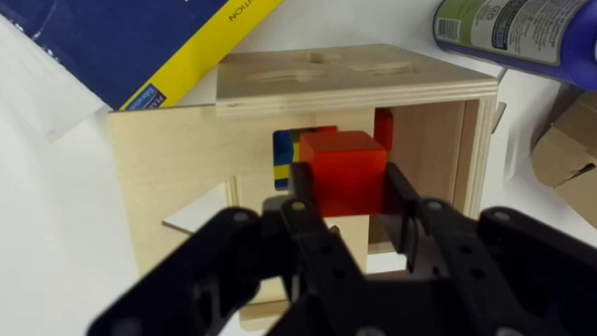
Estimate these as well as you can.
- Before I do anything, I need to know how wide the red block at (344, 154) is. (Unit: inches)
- ~1.1 in
